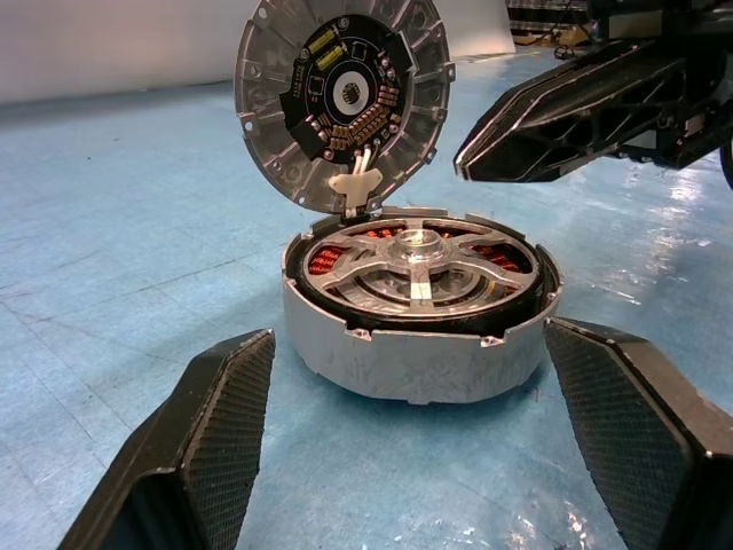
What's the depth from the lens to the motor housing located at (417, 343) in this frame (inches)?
4.6

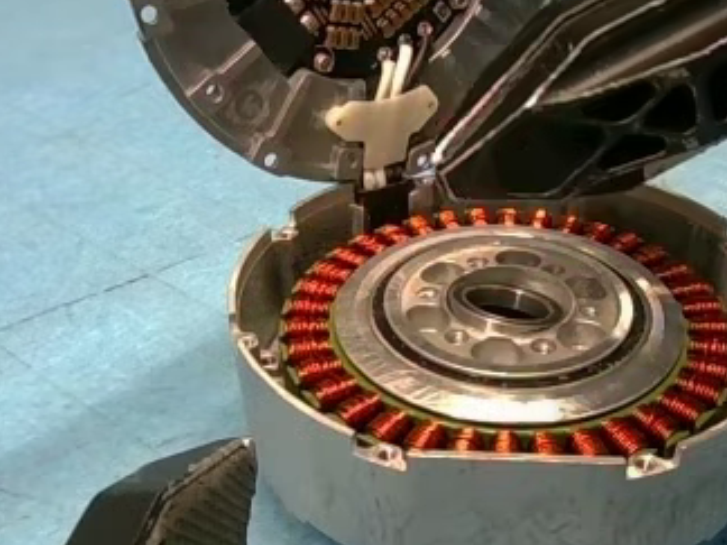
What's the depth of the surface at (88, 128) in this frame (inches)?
11.2

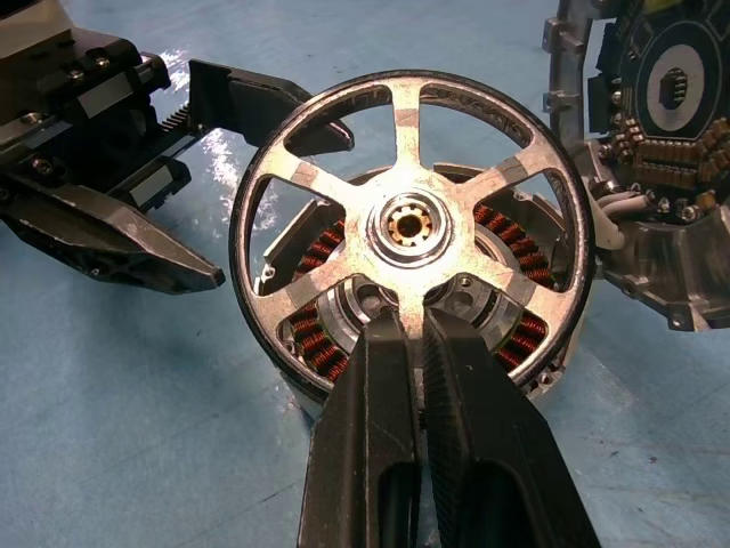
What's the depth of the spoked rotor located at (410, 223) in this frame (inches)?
3.9

